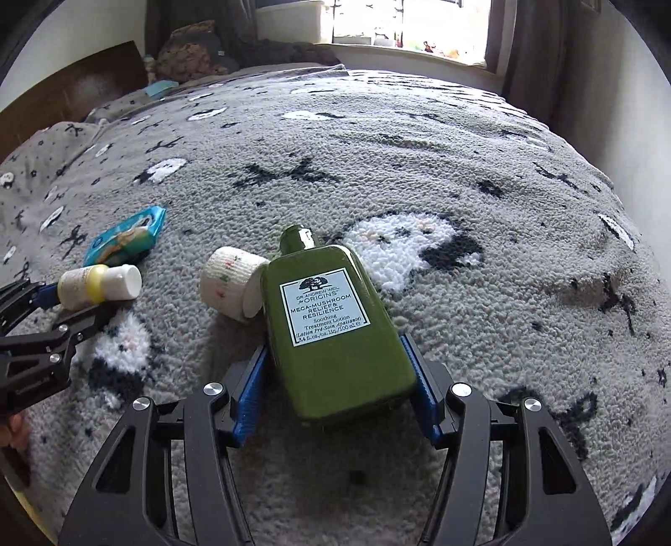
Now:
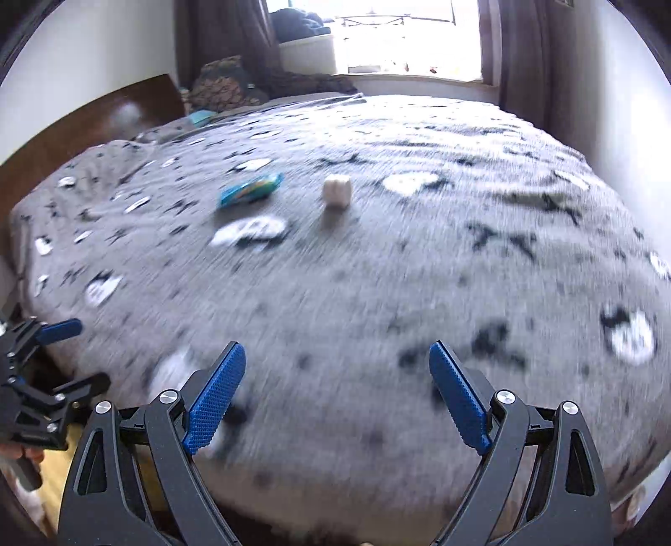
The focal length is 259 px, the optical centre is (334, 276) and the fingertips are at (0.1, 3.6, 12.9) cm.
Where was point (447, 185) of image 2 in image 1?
[472, 255]
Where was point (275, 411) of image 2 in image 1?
out of view
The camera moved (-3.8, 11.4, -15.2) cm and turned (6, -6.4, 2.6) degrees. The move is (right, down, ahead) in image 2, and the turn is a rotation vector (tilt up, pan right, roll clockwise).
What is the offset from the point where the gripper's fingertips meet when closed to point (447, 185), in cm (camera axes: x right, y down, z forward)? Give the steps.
Match in image 1: (472, 255)
Lens distortion: too large to triangulate
Estimated depth ~ 29.7 cm
Right of the camera ~ 14.6 cm
Down from the camera ~ -11.7 cm
Offset = (right, down, depth) - fingertips = (14.6, -11.7, 29.7) - (0.1, 3.6, 12.9) = (14.5, -15.3, 16.8) cm
Between the fingers? no
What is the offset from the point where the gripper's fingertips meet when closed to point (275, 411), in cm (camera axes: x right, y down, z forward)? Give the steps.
Match in image 1: out of view, so can't triangulate
Estimated depth ~ 13.5 cm
Right of the camera ~ -3.5 cm
Down from the camera ~ 7.9 cm
Offset = (right, down, depth) - fingertips = (-3.5, 7.9, 13.5) - (0.1, 3.6, 12.9) = (-3.6, 4.3, 0.6) cm
Between the fingers? no
